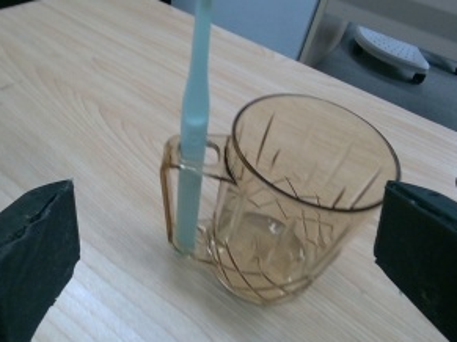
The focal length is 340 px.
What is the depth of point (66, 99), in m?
0.32
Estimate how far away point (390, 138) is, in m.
0.34
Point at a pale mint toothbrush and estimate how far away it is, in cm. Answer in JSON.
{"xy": [197, 93], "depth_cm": 14.2}
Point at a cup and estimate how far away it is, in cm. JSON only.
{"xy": [305, 168], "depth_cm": 21.2}
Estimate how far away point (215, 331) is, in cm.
19.0
